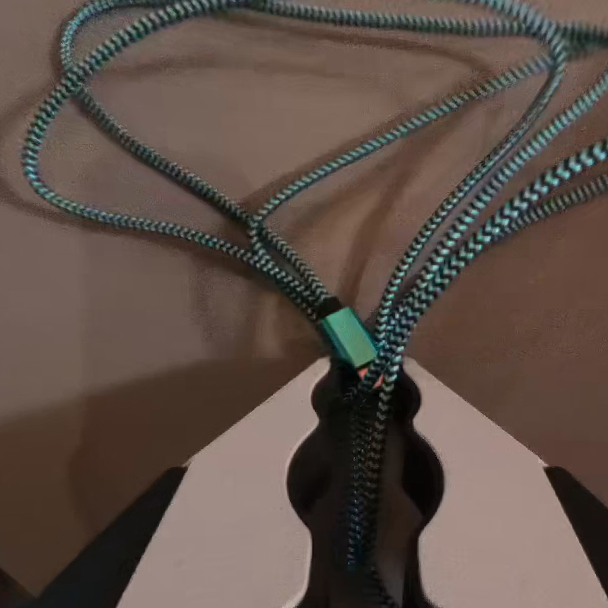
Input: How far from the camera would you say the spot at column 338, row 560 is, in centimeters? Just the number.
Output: 13.6
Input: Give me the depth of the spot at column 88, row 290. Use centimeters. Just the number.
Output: 17.6
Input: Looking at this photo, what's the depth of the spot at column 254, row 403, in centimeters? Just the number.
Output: 15.6
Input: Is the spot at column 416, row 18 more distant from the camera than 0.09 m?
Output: yep
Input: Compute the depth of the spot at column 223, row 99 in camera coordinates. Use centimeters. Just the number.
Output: 19.4
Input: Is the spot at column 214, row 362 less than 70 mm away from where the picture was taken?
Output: nope
